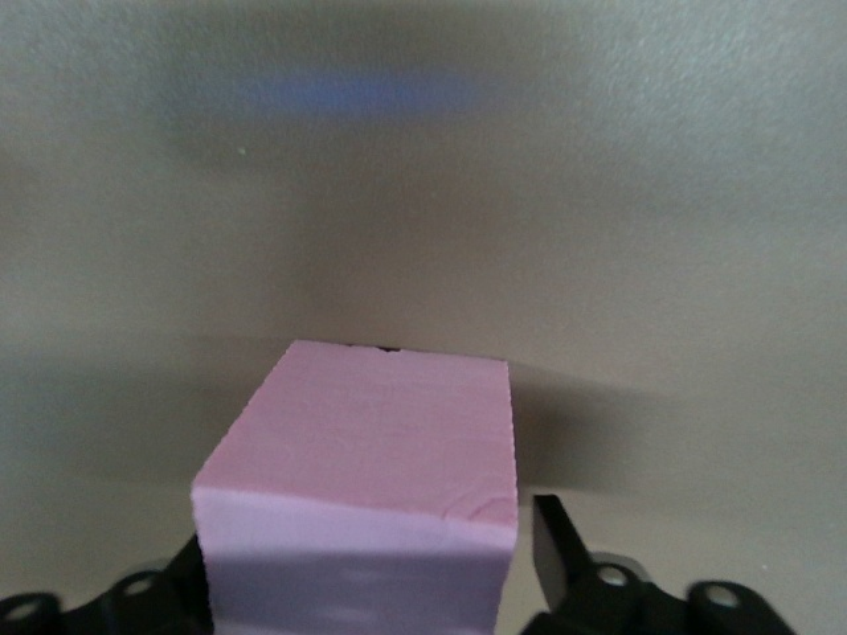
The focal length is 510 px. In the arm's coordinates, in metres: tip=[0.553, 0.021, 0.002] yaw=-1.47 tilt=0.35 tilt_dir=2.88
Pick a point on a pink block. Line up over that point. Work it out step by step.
Pink block: pixel (354, 499)
Where the gripper would land: (398, 484)
Gap right in the image: about 0.002 m
Gap up in the image: about 0.049 m, ignoring height (the point only appears below the landing spot because of the viewpoint)
Image right, in the arm's axes = (cos(yaw), sin(yaw)) = (cos(-1.47), sin(-1.47)) = (0.101, -0.995)
Image up, in the arm's axes = (-sin(yaw), cos(yaw)) = (0.995, 0.101)
Move = gap right * image right + gap up * image up = 0.002 * (0.101, -0.995) + 0.049 * (0.995, 0.101) = (0.049, 0.003) m
New position = tip + move = (0.553, 0.021) + (0.049, 0.003) = (0.602, 0.024) m
Length of the move = sqrt(0.049^2 + 0.003^2) = 0.049 m
Lined up before moving (within 0.02 m)? 0.049 >= 0.02, so no
